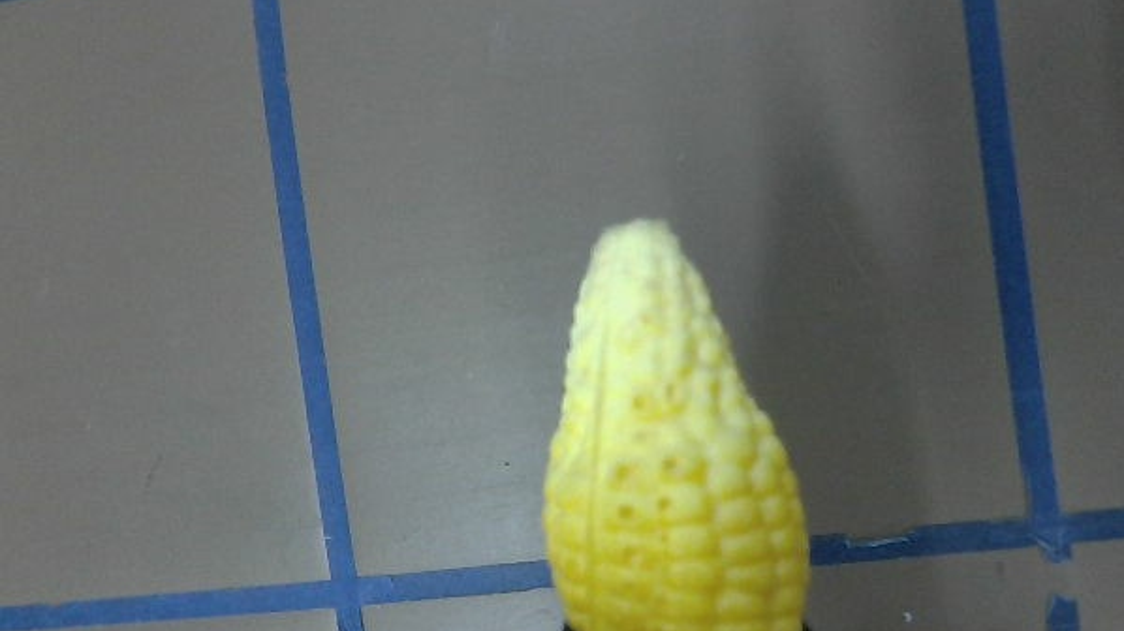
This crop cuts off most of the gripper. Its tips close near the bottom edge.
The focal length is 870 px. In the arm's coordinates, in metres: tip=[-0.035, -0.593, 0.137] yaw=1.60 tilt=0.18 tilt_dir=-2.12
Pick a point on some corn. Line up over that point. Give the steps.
Corn: at (679, 556)
Going straight down, the gripper lands at: (674, 622)
Offset right in the picture ~ 0.004 m
Offset up in the picture ~ 0.023 m
Picture right, in the arm's axes = (cos(yaw), sin(yaw)) = (cos(1.60), sin(1.60)) = (-0.029, 1.000)
Picture up, in the arm's axes = (-sin(yaw), cos(yaw)) = (-1.000, -0.029)
Move = offset right * picture right + offset up * picture up = 0.004 * (-0.029, 1.000) + 0.023 * (-1.000, -0.029) = (-0.023, 0.003) m
Goal = tip + move = (-0.035, -0.593) + (-0.023, 0.003) = (-0.058, -0.590) m
Distance to move = sqrt((-0.023)**2 + 0.003**2) = 0.023 m
Lined up before moving (within 0.02 m)? 0.023 >= 0.02, so no
